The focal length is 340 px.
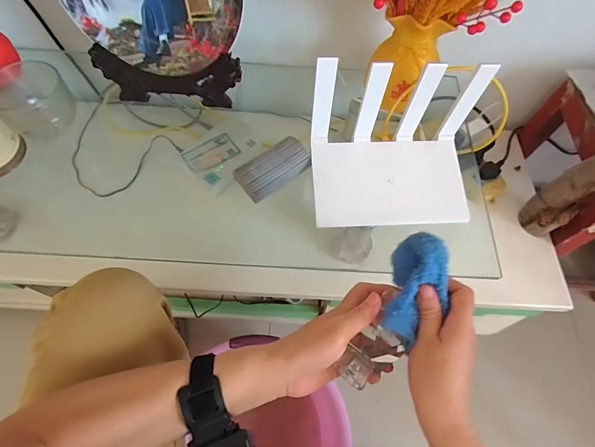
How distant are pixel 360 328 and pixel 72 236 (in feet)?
1.768

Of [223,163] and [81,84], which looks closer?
[223,163]

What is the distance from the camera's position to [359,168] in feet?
1.696

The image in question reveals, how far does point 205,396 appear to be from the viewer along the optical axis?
0.977ft

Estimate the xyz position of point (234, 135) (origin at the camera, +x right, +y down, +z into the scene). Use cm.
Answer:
(-12.3, -17.3, 66.8)

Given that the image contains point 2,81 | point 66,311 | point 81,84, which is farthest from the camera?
point 81,84

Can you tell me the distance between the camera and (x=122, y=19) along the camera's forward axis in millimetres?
494

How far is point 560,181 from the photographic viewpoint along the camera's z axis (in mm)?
562

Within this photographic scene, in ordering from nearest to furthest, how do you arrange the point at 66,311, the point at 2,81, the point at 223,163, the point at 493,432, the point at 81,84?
the point at 66,311 → the point at 2,81 → the point at 223,163 → the point at 81,84 → the point at 493,432

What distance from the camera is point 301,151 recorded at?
512mm

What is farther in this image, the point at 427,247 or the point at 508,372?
the point at 508,372

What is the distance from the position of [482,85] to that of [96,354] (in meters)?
0.541

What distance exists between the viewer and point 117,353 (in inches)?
13.58

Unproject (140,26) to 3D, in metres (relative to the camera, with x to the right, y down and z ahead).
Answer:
(-0.232, -0.290, 0.503)

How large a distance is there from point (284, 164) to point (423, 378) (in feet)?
1.074

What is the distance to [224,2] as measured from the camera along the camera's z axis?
1.549 ft

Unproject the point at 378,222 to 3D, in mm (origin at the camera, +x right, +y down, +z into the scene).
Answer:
(118, -2, 501)

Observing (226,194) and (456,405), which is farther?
(226,194)

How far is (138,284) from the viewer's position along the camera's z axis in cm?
37.4

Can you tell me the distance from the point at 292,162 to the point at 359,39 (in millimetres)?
365

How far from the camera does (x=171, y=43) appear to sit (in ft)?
1.694

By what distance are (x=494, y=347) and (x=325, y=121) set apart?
72.8cm

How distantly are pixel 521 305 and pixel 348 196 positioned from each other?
40.0 cm
